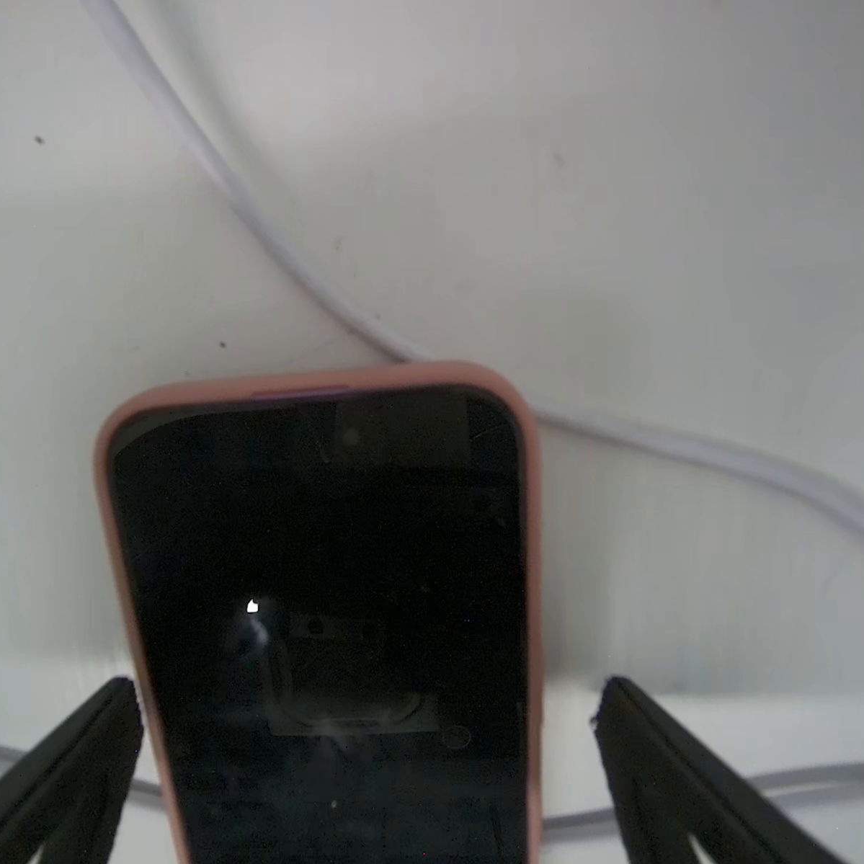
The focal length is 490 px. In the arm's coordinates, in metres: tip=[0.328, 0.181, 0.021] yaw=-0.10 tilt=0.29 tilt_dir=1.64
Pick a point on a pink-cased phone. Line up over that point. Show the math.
Pink-cased phone: pixel (321, 584)
Where the gripper would land: (369, 702)
Gap right in the picture ≈ -0.009 m
Gap up in the picture ≈ 0.025 m
Picture right, in the arm's axes = (cos(yaw), sin(yaw)) = (cos(-0.10), sin(-0.10)) = (0.995, -0.100)
Picture up, in the arm's axes = (-sin(yaw), cos(yaw)) = (0.100, 0.995)
Move = gap right · picture right + gap up · picture up = -0.009 · (0.995, -0.100) + 0.025 · (0.100, 0.995) = (-0.006, 0.026) m
Target = tip + move = (0.328, 0.181) + (-0.006, 0.026) = (0.322, 0.207) m
Length of the move = √((-0.006)² + 0.026²) = 0.027 m
Lined up before moving (within 0.02 m)? 0.027 ≥ 0.02, so no
